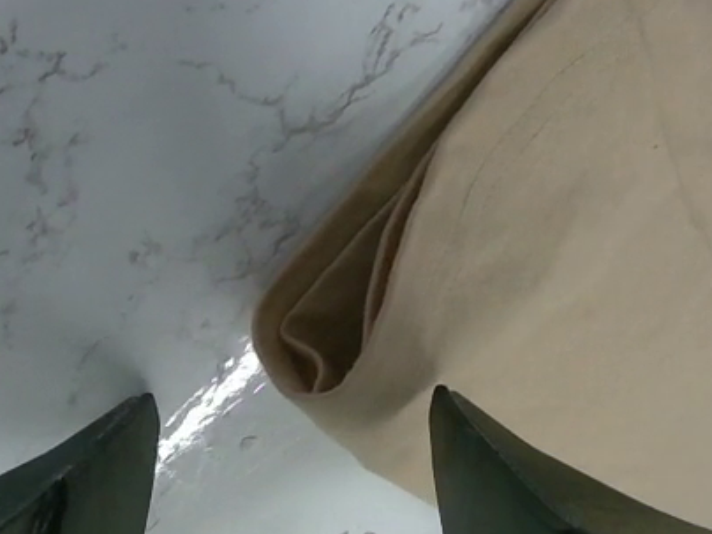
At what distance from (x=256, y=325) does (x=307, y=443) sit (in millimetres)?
44

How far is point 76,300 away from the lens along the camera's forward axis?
12.8cm

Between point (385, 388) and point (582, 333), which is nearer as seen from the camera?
point (385, 388)

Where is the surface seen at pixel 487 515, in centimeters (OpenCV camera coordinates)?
(2.0, 3.8, 10.6)

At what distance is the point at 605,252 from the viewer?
204 millimetres

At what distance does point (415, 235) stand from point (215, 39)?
6.1cm

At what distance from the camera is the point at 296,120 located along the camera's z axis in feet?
0.45

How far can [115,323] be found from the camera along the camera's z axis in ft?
0.44

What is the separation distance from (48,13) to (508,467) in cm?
9.9

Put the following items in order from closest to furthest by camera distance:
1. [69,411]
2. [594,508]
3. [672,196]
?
[594,508]
[69,411]
[672,196]

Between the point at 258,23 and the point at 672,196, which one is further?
the point at 672,196

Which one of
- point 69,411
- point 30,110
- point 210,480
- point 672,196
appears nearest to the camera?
point 30,110

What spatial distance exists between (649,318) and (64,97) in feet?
0.62

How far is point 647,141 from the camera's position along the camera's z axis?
19.3cm

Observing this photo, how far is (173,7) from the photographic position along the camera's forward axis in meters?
0.12

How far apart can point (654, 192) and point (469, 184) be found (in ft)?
0.22

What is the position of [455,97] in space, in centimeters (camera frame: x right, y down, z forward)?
(2.1, -3.6, 15.4)

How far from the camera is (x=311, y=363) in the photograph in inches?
6.06

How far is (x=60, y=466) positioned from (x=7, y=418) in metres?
0.04

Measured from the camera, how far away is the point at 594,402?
0.23m

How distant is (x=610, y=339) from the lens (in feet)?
0.73

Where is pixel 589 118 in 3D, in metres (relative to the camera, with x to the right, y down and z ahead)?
(0.058, -0.036, 0.180)
